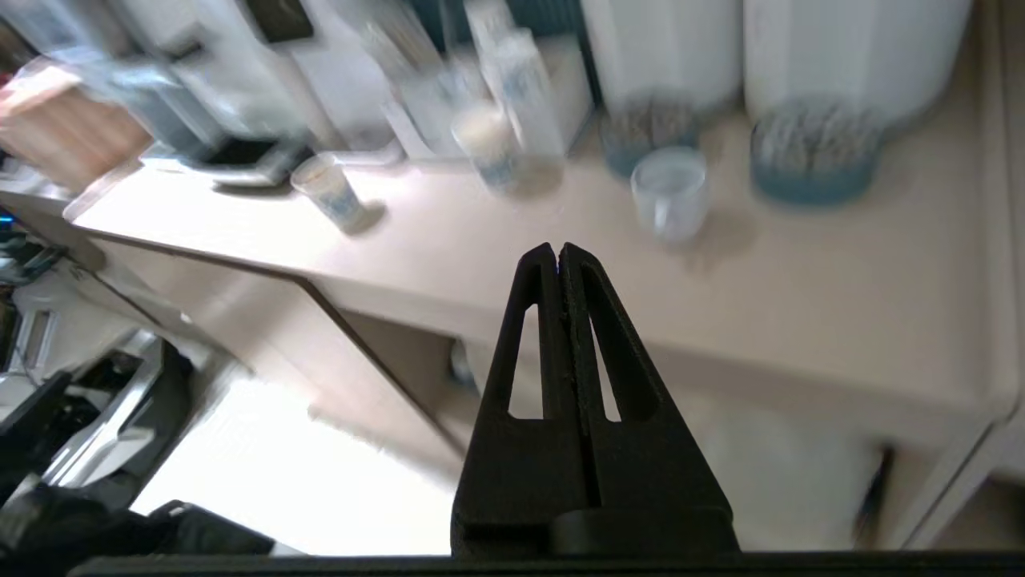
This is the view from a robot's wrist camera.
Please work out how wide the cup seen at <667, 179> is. 74 mm
